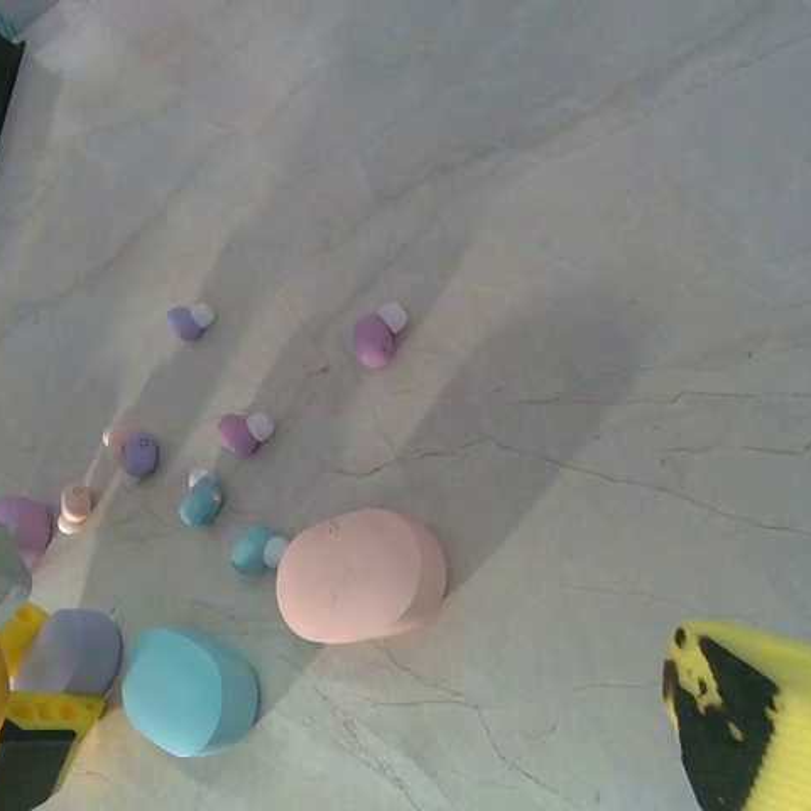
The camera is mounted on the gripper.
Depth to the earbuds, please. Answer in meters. Estimated at 0.288 meters.
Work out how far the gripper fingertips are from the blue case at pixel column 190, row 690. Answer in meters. Estimated at 0.177 meters.
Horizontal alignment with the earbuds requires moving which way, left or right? That's left.
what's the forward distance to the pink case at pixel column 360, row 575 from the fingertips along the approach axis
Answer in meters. Roughly 0.101 meters ahead of the tips.
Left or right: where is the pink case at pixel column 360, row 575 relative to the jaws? Right, I think.
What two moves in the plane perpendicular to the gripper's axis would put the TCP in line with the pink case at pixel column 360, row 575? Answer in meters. You'd move 0.011 meters right and 0.071 meters down.
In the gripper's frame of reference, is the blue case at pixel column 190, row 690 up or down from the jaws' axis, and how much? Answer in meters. It's 0.131 meters down in the gripper's frame.
